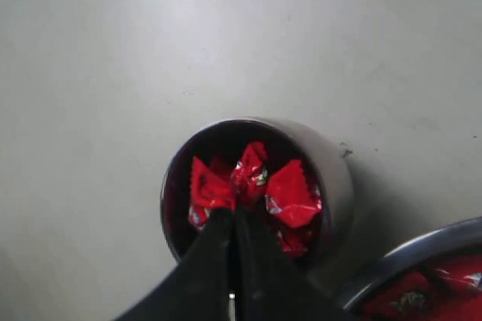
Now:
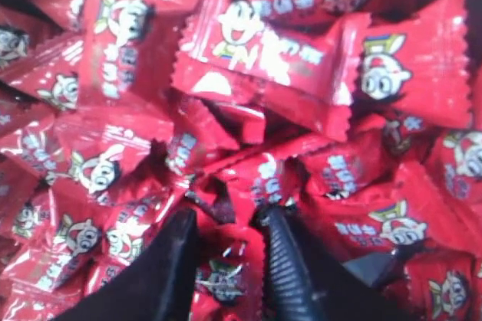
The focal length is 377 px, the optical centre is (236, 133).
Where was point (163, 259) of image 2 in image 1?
on the gripper
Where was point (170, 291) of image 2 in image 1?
on the gripper
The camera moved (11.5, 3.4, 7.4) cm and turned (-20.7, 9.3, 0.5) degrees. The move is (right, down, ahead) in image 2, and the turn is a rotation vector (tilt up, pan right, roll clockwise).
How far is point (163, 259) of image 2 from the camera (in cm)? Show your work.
In image 1: it moves with the camera, so can't triangulate
Estimated depth ≈ 8.4 cm
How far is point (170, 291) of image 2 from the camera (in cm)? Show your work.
In image 1: it moves with the camera, so can't triangulate
Estimated depth ≈ 7.2 cm
